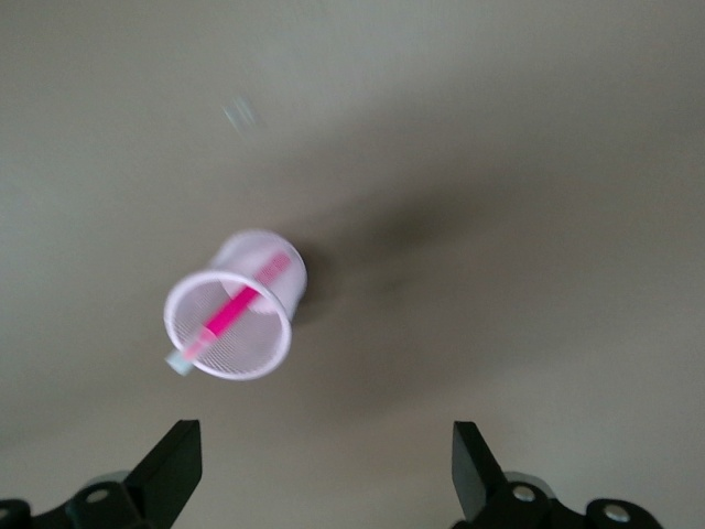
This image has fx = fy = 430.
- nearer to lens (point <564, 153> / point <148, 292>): point <564, 153>
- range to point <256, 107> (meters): 0.333
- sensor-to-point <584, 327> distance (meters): 0.403
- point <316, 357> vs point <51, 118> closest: point <51, 118>
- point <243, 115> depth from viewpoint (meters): 0.336
